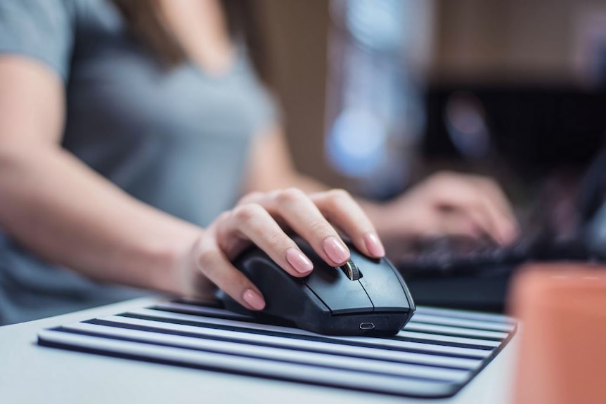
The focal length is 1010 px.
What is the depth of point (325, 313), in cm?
48.5
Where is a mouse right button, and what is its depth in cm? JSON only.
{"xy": [385, 289], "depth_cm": 50.6}
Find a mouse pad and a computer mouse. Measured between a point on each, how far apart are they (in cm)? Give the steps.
Mouse pad: pixel (294, 349), depth: about 45.2 cm
Computer mouse: pixel (328, 294), depth: about 49.3 cm
Offset across the image: about 2.6 cm
Depth offset = 49.3 - 45.2 = 4.1 cm
Distance = sqrt(offset across the image^2 + depth offset^2) = sqrt(2.6^2 + 4.1^2) = 4.9 cm
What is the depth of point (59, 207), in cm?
63.2
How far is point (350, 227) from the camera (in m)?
0.538
